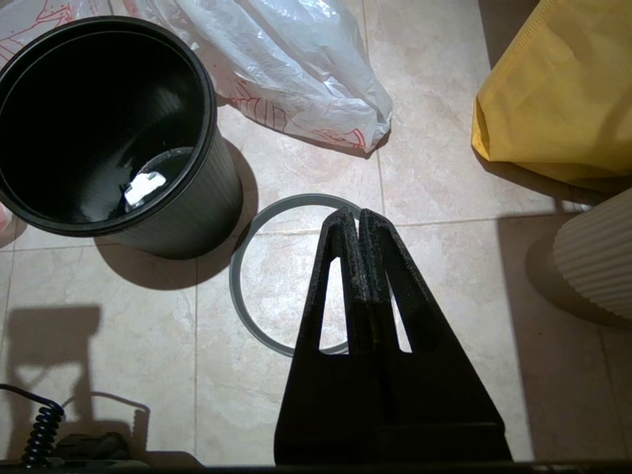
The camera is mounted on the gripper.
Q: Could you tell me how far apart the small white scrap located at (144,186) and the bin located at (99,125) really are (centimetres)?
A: ~12.8 centimetres
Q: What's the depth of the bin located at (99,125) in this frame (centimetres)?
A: ~60.2 centimetres
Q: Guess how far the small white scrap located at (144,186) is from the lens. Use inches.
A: ~27.7 inches
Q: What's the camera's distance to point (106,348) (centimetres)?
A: ~65.6 centimetres
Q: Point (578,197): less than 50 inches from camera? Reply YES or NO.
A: YES
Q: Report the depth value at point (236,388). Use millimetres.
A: ~634 millimetres
